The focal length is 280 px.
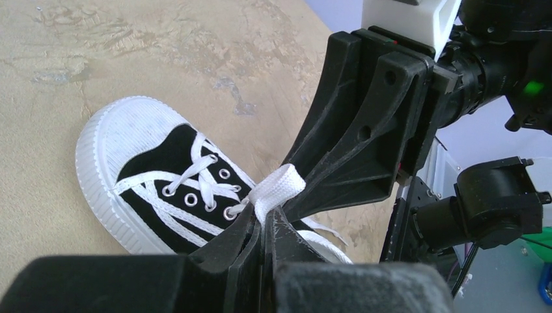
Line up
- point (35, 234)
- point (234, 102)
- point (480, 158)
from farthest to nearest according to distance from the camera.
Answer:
point (480, 158), point (234, 102), point (35, 234)

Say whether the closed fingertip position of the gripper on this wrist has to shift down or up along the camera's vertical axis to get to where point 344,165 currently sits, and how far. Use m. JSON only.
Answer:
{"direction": "up", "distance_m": 0.021}

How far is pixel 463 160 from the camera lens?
0.621 m

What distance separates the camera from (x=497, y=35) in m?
0.173

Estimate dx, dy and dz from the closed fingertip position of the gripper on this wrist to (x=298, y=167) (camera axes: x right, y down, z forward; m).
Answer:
(0.020, -0.019, 0.048)

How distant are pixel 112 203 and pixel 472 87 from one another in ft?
0.795

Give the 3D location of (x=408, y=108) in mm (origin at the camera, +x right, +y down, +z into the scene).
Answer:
(69, -27, 150)

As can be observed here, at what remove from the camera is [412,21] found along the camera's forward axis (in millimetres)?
148

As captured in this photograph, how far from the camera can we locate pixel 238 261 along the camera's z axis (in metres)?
0.070

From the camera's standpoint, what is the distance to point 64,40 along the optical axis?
23.6cm

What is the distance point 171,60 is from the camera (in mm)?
294

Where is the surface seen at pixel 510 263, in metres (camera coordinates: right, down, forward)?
(0.460, 0.207, 0.552)

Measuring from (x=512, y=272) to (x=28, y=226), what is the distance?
0.730m

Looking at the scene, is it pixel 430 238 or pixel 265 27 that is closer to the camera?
pixel 430 238

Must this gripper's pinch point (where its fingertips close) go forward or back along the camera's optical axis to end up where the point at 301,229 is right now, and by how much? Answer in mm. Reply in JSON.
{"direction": "forward", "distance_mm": 60}

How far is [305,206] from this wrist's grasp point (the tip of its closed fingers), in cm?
4.5

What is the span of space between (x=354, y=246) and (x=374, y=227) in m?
0.054

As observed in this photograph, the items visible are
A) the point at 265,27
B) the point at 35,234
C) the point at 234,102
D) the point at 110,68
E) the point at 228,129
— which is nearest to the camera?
the point at 35,234

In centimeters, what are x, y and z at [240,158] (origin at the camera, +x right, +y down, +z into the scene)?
(-4.1, -0.1, 28.9)

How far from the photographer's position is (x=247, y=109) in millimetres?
327

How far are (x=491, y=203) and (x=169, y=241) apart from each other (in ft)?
1.086

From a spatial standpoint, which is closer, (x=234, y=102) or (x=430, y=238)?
(x=234, y=102)

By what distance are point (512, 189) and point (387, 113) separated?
0.259m

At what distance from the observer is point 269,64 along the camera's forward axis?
39.3 cm

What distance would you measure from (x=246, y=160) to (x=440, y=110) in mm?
187

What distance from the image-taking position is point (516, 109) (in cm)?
20.8
